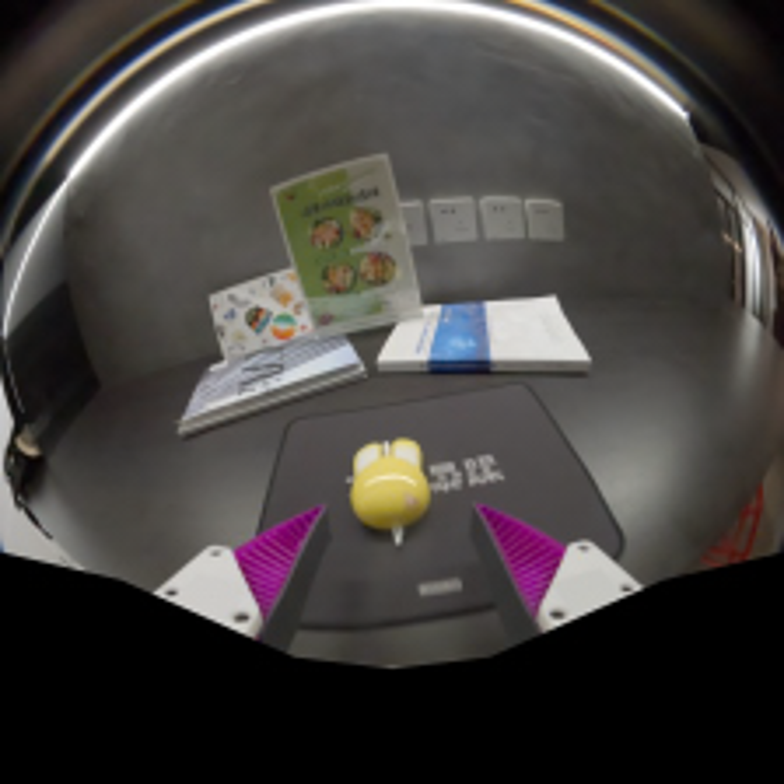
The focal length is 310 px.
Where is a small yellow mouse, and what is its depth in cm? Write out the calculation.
Location: (390, 491)
Endpoints: (351, 491), (428, 491)
Size in pixels = 428 - 351 = 77 px
Physical size ~ 5.7 cm
Depth = focal length * physical size / size in pixels = 310 * 5.7 / 77 = 22.9 cm
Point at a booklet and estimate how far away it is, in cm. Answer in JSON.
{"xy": [344, 229], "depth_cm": 47.3}
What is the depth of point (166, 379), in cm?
59.9
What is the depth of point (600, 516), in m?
0.19
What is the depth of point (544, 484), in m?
0.23
